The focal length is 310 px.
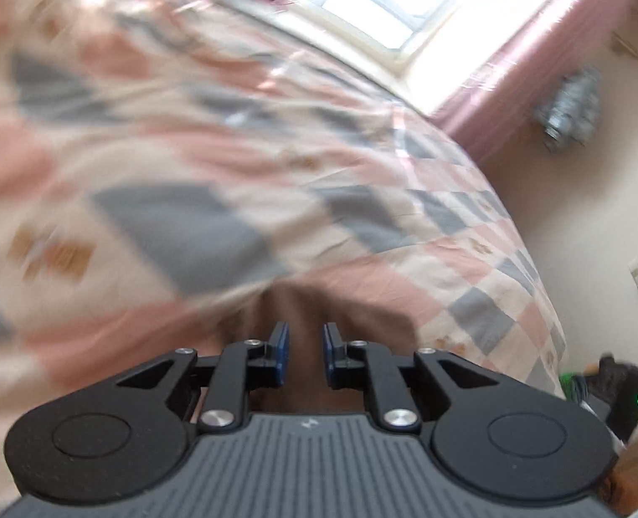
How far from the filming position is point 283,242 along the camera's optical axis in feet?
1.129

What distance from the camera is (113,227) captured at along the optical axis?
21.9 centimetres

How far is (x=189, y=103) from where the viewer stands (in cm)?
38.0

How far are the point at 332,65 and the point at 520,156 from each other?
1.878 metres

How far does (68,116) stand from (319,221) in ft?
1.160

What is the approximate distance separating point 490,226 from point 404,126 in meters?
0.409

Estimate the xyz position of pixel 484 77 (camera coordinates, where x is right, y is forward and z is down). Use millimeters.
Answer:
(1040, 1499, -1122)

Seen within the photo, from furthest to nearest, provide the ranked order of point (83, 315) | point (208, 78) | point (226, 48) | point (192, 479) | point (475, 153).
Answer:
point (475, 153) → point (226, 48) → point (208, 78) → point (83, 315) → point (192, 479)

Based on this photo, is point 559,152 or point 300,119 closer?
point 300,119

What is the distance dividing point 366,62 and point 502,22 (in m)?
1.045

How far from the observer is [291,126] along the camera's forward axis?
50.3 cm

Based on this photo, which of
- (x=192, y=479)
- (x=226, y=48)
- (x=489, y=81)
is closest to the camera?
(x=192, y=479)

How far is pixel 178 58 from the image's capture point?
42.5 cm

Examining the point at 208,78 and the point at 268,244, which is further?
the point at 208,78

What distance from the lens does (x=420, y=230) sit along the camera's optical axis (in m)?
0.571

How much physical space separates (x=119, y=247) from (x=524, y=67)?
214.3 cm

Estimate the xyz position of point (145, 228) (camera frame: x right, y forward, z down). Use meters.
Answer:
(-0.149, 0.237, -0.026)

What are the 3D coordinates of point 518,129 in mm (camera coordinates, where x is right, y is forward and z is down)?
(1403, 1719, -895)

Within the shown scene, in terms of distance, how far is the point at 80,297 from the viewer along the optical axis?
0.177m

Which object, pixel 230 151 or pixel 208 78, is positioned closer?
pixel 230 151

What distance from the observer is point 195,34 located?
0.487m

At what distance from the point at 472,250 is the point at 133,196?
0.666m

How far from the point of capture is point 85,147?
24.5 cm
